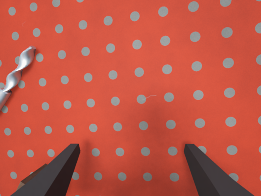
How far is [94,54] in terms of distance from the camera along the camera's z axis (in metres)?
0.121

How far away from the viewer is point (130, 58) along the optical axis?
11.7cm

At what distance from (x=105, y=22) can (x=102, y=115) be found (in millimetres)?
85

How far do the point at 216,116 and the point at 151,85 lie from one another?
6.0cm

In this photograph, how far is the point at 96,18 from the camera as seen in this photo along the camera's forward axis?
11.9cm

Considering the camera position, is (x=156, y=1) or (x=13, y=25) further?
(x=13, y=25)

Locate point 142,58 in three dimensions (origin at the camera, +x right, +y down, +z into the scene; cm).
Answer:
(1.0, -3.5, 11.6)

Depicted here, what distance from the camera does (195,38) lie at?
0.356 ft

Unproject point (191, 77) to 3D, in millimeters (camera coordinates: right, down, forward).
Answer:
(52, -17, 111)

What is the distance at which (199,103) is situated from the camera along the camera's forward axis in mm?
112

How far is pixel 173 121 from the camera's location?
4.55 inches

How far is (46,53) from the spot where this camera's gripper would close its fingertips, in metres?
0.120

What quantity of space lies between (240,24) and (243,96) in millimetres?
57

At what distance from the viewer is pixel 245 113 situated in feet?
0.351

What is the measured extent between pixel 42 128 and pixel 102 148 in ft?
0.215

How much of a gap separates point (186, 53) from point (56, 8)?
127 millimetres

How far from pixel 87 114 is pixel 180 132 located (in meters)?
0.087

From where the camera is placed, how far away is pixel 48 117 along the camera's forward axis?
5.21 inches

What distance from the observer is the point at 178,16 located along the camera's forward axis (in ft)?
0.359

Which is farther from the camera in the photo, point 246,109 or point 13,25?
point 13,25

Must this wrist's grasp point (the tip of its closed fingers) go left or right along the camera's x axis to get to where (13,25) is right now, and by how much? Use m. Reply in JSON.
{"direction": "left", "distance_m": 0.118}

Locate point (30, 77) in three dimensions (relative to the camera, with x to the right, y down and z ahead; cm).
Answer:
(-10.0, -2.1, 13.2)

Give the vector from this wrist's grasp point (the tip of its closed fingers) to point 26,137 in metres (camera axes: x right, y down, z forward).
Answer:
(-0.109, 0.001, 0.029)
